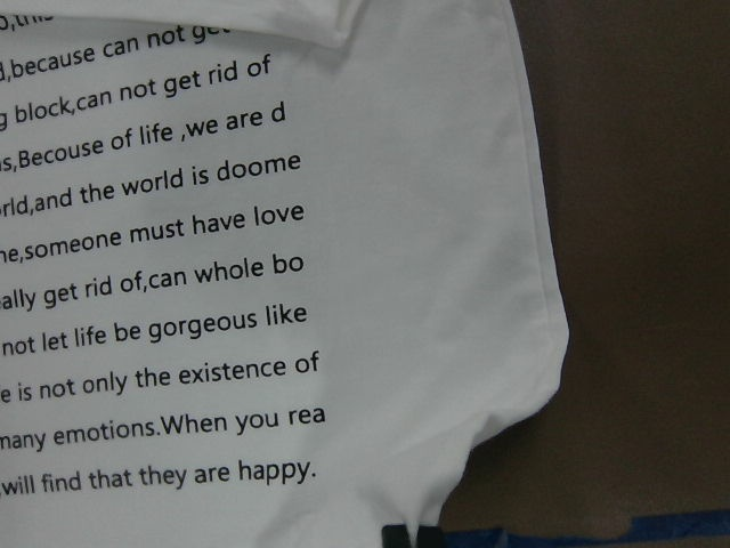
**How far does the camera sit from the spot at (x=48, y=485)? In centimetres, please.**
25.1 cm

**What distance separates the spot at (x=395, y=70) from the camera? In centimetres, please.**
22.8 cm

**Tell me the distance from the viewpoint to the spot at (x=324, y=388). In centimetres, please.**
23.1 cm

**Say the depth of the spot at (x=607, y=243). In centimetres, please.**
21.6 cm

